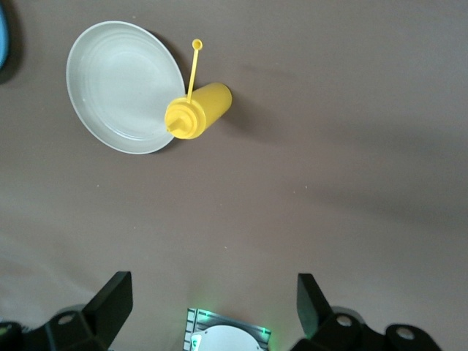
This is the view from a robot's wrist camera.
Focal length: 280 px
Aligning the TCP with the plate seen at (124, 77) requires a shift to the left.
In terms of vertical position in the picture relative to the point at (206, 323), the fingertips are further up.
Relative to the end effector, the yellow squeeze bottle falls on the left.
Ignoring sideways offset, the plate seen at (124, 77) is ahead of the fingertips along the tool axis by 30.5 centimetres.
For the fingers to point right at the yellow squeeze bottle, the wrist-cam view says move up.
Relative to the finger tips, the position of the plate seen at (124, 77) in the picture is higher.
